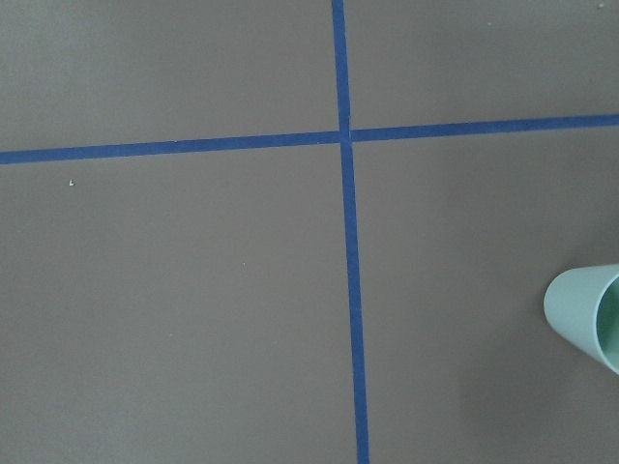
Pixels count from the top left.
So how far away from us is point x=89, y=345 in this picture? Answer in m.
0.362 m.
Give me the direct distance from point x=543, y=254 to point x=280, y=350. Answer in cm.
22.7 cm.
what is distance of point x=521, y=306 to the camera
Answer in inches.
14.4 in.
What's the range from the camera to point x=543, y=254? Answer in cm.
36.5 cm.
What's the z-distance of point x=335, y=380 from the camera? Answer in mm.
363 mm.
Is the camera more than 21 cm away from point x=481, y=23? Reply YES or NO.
YES.
